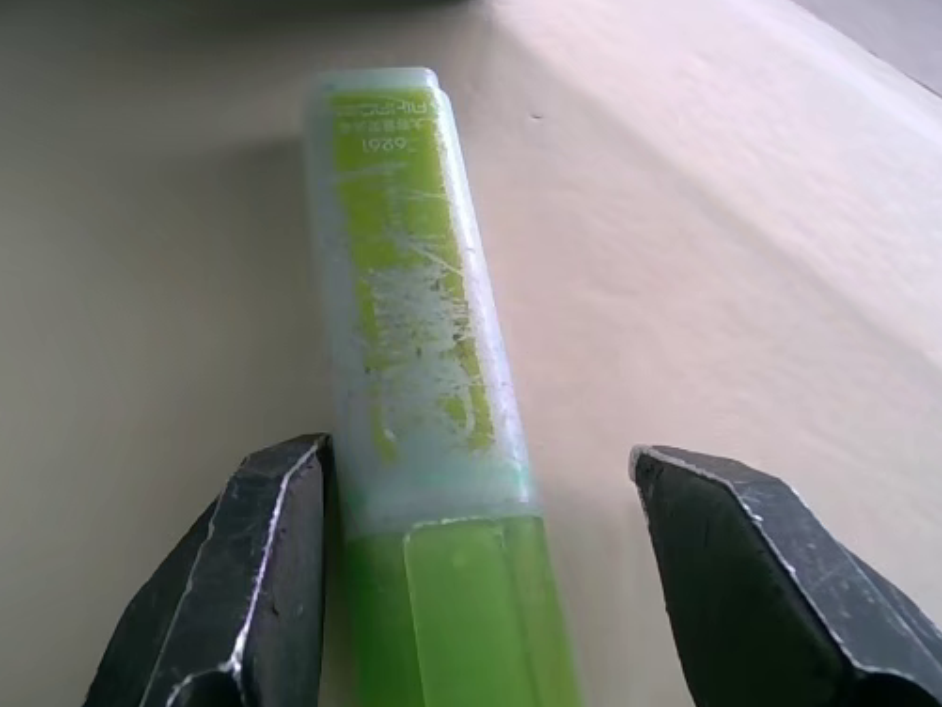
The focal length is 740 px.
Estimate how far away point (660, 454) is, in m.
0.10
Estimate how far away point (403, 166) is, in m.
0.11
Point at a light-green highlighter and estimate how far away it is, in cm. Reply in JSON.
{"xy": [469, 696], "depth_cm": 8.3}
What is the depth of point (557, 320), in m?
0.12
